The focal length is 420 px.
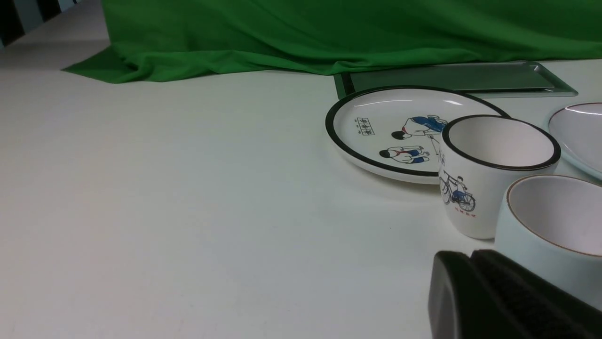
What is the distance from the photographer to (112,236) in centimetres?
33.7

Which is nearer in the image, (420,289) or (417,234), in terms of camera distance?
(420,289)

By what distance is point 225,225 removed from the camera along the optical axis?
34.5 cm

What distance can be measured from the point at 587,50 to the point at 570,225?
0.483 m

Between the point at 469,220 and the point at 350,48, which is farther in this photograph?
the point at 350,48

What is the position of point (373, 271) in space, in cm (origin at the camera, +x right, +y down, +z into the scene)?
(5.0, 6.8, 30.0)

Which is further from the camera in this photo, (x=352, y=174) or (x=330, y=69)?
(x=330, y=69)

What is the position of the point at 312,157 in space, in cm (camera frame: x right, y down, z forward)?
(1.1, -1.7, 42.6)

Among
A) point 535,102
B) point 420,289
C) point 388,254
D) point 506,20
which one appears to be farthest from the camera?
point 506,20

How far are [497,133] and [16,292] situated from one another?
0.364 metres

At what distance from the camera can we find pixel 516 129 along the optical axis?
0.317 meters

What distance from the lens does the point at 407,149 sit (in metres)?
0.422

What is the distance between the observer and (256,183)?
1.286 feet

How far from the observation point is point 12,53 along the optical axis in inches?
27.97

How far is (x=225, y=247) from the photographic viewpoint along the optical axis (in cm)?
32.4

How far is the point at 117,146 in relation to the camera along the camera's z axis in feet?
1.482

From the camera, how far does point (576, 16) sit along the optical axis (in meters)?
0.597

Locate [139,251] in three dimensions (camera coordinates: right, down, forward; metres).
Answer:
(-0.123, 0.058, 0.322)

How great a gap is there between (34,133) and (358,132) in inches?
14.28

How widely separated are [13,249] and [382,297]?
28.0 centimetres

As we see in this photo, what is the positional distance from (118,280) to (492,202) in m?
0.262

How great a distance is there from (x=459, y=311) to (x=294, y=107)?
1.468 ft

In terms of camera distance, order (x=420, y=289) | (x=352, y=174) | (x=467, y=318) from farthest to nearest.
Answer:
(x=352, y=174)
(x=420, y=289)
(x=467, y=318)
